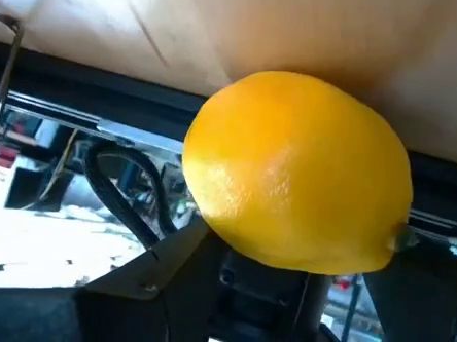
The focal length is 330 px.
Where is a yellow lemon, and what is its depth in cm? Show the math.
Position in the image: (296, 173)
Opposite edges: (261, 263), (334, 86)
Span in pixels = sqrt((334 - 261)**2 + (263 - 86)**2) = 191 px
Physical span ~ 4.8 cm
Depth = focal length * physical span / span in pixels = 330 * 4.8 / 191 = 8.3 cm
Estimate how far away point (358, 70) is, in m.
0.08
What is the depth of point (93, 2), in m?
0.09
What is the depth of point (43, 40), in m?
0.13
